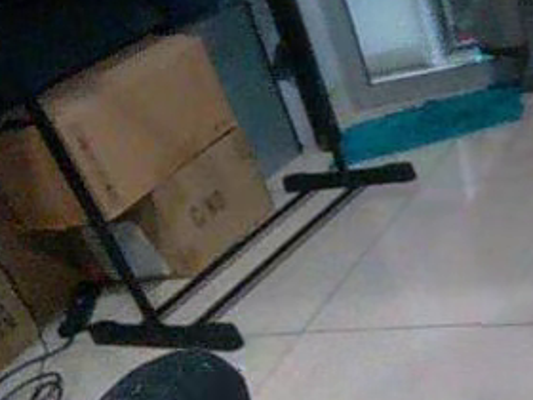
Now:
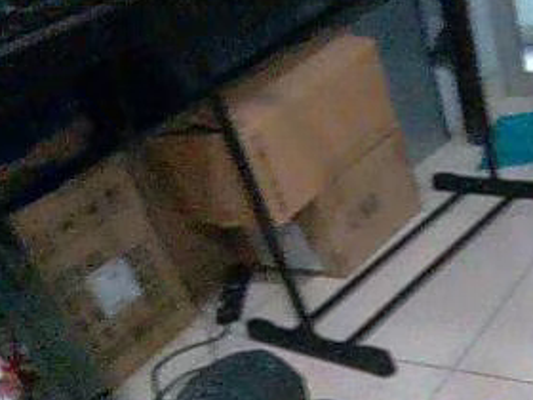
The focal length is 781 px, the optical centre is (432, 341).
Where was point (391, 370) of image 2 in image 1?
[238, 343]
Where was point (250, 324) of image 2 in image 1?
[92, 328]
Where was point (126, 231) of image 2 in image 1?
out of view
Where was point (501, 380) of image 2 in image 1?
[351, 332]
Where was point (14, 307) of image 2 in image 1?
out of view
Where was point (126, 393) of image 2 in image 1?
out of view
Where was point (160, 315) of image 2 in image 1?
out of view
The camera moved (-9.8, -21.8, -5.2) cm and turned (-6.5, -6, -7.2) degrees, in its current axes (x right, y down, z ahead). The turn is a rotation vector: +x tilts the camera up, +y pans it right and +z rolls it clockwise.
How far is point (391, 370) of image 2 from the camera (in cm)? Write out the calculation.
Same point in image 1: (238, 343)
Lens distortion: small
Without the rotation = (238, 343) rotated by (6.5, 6, 7.2) degrees = (328, 236)
Shift in y = 236 - 370 = -134 px
Pixels from centre = 236 - 341 = -105 px
Depth = (focal length * move down - pixels from centre * move ahead) / shift = (781 * (-21.8) - (-105) * (-5.2)) / (-134) = (-17025.8 - 546) / (-134) = -17571.8 / (-134) = 131.1 cm
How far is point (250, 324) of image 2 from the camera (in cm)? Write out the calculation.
Same point in image 1: (92, 328)
Lens distortion: small
Without the rotation = (92, 328) rotated by (6.5, 6, 7.2) degrees = (192, 205)
Shift in y = 205 - 324 = -119 px
Pixels from centre = 205 - 341 = -136 px
Depth = (focal length * move down - pixels from centre * move ahead) / shift = (781 * (-21.8) - (-136) * (-5.2)) / (-119) = (-17025.8 - 707.2) / (-119) = -17733 / (-119) = 149.0 cm
